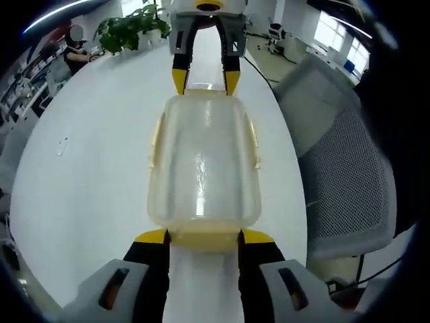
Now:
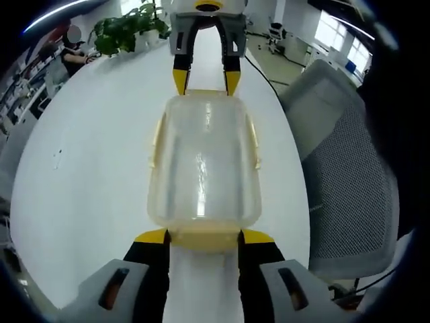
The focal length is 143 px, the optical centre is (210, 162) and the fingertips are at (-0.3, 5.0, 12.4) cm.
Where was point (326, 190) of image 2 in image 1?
[323, 186]
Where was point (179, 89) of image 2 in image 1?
[178, 88]
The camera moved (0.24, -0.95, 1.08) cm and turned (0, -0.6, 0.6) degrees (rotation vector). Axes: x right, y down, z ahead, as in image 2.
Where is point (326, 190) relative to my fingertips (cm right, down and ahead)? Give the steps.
In image 1: (323, 186)
Lens distortion: too large to triangulate
Depth by eye ≈ 20.0 cm
Right of the camera ≈ 22.2 cm
Down from the camera ≈ 5.2 cm
From the fingertips = (right, down, depth) - fingertips = (22.2, 5.2, 20.0) - (-0.3, 5.0, 12.4) = (22.5, 0.2, 7.6) cm
Between the fingers? no
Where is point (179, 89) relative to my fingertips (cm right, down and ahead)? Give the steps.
In image 1: (178, 88)
Lens distortion: too large to triangulate
Depth by eye ≈ 18.4 cm
Right of the camera ≈ -4.6 cm
Down from the camera ≈ -10.7 cm
From the fingertips = (right, down, depth) - fingertips = (-4.6, -10.7, 18.4) - (-0.3, 5.0, 12.4) = (-4.3, -15.7, 6.0) cm
Between the fingers? no
